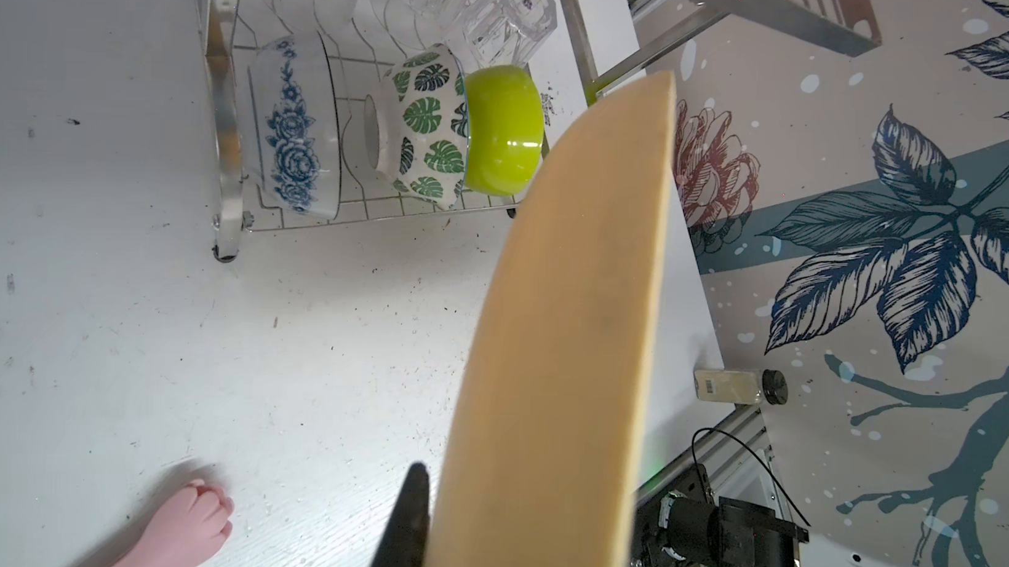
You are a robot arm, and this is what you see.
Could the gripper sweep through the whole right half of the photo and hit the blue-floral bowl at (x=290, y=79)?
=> no
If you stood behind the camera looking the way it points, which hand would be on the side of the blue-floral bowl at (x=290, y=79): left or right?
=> left
